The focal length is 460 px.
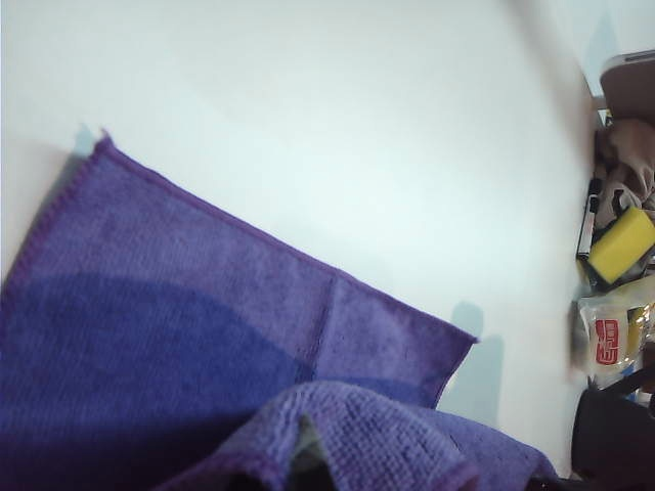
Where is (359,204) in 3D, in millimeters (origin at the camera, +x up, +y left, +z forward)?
(26, -14, 281)

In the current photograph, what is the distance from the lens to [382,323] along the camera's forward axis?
0.300 m

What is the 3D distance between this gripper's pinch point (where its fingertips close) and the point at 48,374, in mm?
100

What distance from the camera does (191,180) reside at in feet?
0.629

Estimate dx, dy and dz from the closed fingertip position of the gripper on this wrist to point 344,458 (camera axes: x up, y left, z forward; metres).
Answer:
(-0.026, -0.012, 0.045)

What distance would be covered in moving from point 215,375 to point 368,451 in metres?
0.084

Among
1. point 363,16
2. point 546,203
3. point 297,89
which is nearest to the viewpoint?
point 297,89

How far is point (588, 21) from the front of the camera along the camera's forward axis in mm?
687

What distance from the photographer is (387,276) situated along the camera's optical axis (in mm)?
309

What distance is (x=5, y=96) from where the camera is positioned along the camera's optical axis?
0.141 m

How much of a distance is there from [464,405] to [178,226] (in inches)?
12.95

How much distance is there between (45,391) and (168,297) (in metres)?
0.050

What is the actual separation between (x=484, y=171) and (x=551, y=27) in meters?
0.257

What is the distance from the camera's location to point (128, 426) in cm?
17.1

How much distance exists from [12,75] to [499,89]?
403mm

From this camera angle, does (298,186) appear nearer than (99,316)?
No

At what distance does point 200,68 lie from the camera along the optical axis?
0.633 feet

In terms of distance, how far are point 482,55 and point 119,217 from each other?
0.351 meters

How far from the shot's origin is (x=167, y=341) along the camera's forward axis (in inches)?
7.16

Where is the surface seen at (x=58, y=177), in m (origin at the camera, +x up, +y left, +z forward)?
(0.023, 0.092, 0.154)

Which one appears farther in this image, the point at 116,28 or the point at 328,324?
the point at 328,324

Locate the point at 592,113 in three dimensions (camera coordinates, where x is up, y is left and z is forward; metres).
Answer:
(0.211, -0.403, 0.736)

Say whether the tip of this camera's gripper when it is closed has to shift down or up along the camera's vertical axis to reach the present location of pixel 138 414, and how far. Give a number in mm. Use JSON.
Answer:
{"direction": "down", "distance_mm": 25}

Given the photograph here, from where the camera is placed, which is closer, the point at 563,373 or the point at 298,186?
the point at 298,186

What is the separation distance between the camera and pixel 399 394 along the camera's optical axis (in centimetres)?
32.1

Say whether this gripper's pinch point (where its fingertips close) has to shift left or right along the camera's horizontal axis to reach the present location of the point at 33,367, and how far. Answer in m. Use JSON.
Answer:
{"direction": "left", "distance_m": 0.086}

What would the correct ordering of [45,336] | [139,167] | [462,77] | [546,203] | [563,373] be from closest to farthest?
[45,336], [139,167], [462,77], [546,203], [563,373]
